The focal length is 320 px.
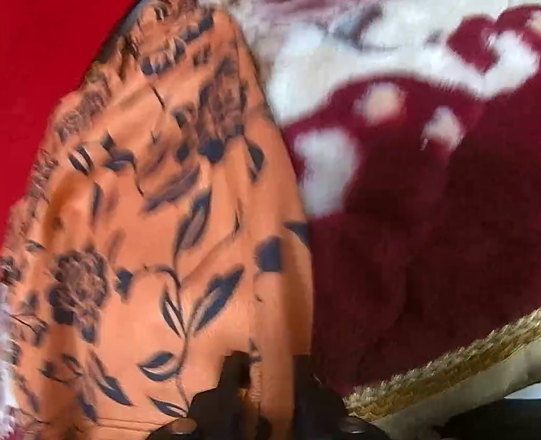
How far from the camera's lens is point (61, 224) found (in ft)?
0.66

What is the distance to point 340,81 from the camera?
12.3cm

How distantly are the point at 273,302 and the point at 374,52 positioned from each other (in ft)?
0.37

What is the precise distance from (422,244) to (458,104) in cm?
5.4

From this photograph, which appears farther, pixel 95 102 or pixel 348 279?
pixel 95 102

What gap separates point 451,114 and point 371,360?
0.315ft

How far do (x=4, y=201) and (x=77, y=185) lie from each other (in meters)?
0.52

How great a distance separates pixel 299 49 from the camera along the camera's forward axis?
0.469ft

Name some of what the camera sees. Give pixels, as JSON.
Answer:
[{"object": "garment", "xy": [164, 237]}]

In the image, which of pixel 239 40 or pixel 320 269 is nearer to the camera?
pixel 320 269

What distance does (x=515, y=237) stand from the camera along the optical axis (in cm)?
8.3

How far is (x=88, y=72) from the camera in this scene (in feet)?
1.26

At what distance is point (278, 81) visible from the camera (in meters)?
0.14

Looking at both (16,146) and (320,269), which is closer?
(320,269)

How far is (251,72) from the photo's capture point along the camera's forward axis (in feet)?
0.48

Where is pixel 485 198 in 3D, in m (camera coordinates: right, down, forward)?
(0.071, -0.010, 0.089)

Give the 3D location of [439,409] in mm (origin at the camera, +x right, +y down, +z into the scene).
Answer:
(90, 94, 127)

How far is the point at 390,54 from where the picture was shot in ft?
0.38
